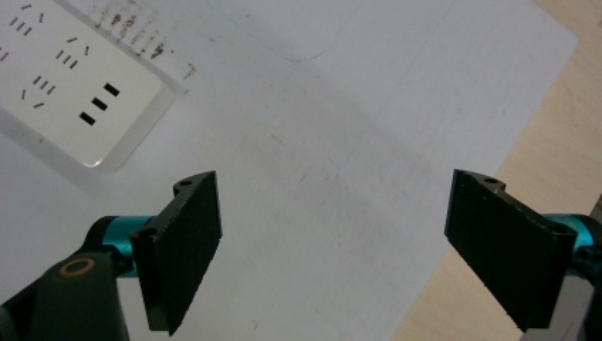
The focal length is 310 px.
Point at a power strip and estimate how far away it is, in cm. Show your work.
Location: (83, 94)
Edge pixels: (31, 127), (99, 34)
Apparent span = √((99 - 31)² + (127 - 34)²) = 115 px
Actual span ≈ 8.5 cm
Depth = focal length × actual span / apparent span = 310 × 8.5 / 115 = 22.9 cm
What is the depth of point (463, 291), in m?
0.28
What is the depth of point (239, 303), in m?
0.26
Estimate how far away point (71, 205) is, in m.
0.25
